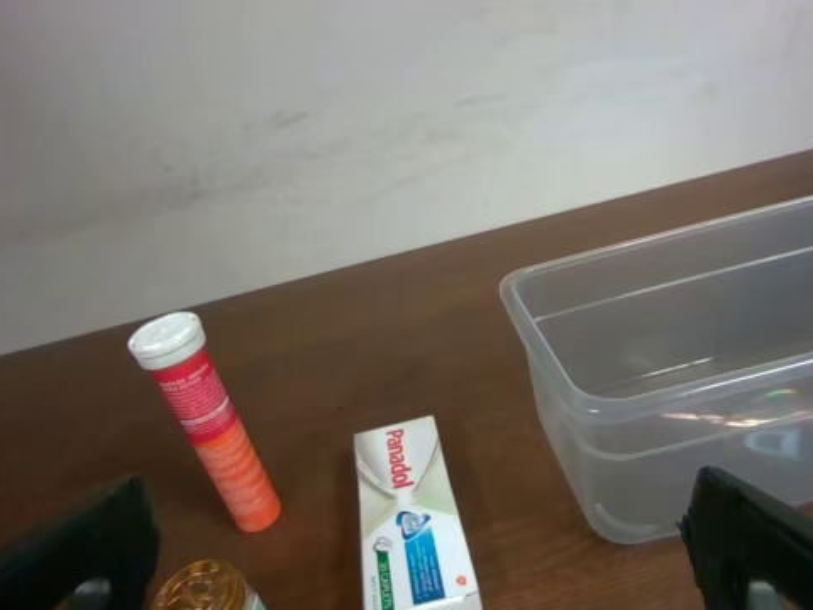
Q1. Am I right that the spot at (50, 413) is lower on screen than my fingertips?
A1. No.

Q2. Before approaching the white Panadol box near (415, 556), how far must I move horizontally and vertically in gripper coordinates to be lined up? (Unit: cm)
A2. Go 0.4 cm left and 14.5 cm down.

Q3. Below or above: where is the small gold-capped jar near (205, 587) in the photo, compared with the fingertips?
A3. In the photo, the small gold-capped jar near (205, 587) is below the fingertips.

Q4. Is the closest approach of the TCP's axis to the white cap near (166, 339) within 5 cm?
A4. no

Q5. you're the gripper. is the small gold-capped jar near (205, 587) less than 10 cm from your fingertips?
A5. no

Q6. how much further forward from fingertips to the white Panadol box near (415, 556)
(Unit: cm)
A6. Approx. 10.7 cm.

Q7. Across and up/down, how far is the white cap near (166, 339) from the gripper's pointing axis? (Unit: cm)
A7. The gripper should go 11.9 cm left and 5.3 cm down.

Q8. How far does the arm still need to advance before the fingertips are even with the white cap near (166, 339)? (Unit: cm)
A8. I'd say 14.9 cm.

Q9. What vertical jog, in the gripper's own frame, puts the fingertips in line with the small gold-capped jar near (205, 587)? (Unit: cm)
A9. The gripper should go 13.7 cm down.

